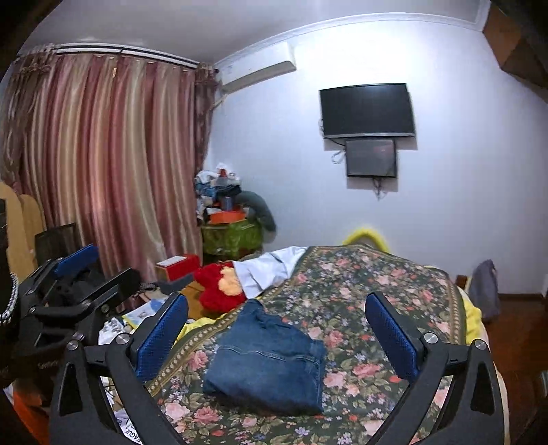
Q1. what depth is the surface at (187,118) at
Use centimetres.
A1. About 186.6 centimetres.

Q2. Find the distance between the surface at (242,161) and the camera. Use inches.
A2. About 82.1 inches.

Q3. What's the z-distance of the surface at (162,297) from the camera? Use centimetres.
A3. About 110.1 centimetres.

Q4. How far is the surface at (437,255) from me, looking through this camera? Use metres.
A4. About 1.316 metres.

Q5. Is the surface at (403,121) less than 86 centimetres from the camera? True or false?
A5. False.

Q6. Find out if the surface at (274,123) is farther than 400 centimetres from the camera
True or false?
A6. False.

